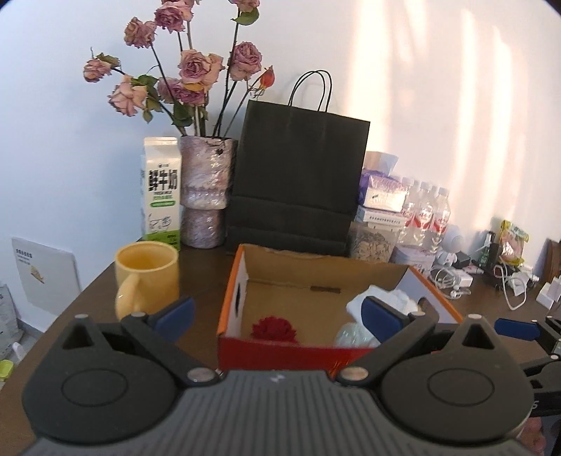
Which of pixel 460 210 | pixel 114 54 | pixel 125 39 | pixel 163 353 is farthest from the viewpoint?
pixel 460 210

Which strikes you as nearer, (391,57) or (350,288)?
(350,288)

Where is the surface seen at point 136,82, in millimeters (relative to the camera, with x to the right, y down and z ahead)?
(-251, -267, 356)

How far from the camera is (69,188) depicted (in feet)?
2.03

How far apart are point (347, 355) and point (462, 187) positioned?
0.68 metres

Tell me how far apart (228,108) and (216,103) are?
3.6 cm

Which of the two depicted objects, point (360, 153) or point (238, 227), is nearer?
point (360, 153)

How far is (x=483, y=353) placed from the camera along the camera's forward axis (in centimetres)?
5.5

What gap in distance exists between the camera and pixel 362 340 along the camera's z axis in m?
0.27

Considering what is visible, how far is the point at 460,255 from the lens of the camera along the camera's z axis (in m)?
0.68

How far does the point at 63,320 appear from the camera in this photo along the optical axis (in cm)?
26.4

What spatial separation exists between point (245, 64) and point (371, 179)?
1.068 feet

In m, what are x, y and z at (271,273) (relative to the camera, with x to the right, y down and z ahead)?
(-0.013, 0.071, 0.463)

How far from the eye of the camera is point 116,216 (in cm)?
65.4

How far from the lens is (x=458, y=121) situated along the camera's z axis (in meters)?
0.57

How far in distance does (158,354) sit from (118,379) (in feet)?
0.06

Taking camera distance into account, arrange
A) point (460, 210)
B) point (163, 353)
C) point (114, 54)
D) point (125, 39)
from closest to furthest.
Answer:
1. point (163, 353)
2. point (125, 39)
3. point (114, 54)
4. point (460, 210)

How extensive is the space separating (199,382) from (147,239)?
0.49m

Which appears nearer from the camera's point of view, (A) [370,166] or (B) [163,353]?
(B) [163,353]

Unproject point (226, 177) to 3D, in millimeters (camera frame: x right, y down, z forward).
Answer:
(-109, -118, 529)

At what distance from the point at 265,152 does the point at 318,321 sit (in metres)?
0.33

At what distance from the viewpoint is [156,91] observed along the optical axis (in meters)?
0.44

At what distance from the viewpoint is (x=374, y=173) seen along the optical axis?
51.3cm
